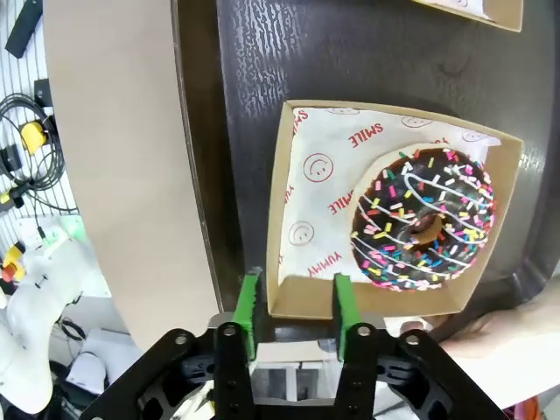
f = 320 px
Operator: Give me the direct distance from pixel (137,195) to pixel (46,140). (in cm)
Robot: Best guess: 31.9 centimetres.
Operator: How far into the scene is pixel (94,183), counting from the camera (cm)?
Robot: Pixel (94,183) sits about 42.5 centimetres away.
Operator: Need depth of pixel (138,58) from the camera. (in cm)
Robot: Maybe 34.4 centimetres.
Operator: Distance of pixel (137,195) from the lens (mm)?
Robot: Maybe 435 millimetres.
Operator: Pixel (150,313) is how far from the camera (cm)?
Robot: It's about 55.1 centimetres away.
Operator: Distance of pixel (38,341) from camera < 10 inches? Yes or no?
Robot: no
